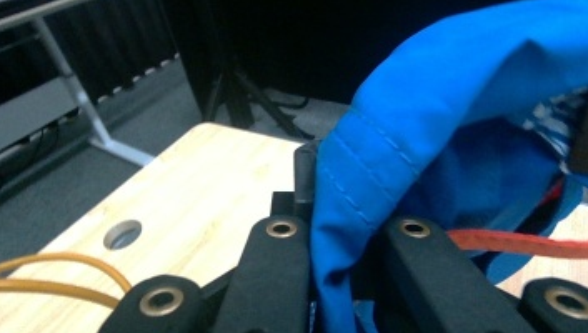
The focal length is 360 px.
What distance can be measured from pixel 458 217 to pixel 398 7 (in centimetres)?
128.0

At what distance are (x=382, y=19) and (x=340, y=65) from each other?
285 mm

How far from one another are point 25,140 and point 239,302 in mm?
2349

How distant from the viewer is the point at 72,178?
1643mm

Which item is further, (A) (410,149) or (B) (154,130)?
(B) (154,130)

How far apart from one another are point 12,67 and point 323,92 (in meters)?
1.428

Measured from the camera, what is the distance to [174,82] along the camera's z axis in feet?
7.521

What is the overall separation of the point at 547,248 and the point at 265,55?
1700mm

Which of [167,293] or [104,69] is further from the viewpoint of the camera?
[104,69]

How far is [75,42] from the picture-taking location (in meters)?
1.942

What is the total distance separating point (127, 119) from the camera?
1994mm

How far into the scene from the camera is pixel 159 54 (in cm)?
240.1

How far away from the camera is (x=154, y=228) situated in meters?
0.467

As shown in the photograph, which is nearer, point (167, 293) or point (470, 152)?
point (167, 293)

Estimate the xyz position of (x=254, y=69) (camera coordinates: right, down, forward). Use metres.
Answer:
(-0.195, -0.475, 1.753)

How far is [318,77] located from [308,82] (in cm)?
6.8

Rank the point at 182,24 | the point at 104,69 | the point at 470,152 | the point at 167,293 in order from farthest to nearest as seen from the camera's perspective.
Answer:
1. the point at 104,69
2. the point at 182,24
3. the point at 470,152
4. the point at 167,293

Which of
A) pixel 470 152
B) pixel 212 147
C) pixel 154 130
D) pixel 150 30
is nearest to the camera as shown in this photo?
pixel 470 152

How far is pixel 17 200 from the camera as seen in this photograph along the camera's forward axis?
1570 millimetres

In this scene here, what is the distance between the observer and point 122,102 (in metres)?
2.170

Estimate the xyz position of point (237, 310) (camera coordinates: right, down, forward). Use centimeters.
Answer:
(-0.8, 2.2, 5.4)

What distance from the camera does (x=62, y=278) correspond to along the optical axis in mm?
425

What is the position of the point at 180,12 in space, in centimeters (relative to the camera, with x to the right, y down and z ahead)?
(-42.6, -58.0, 134.4)
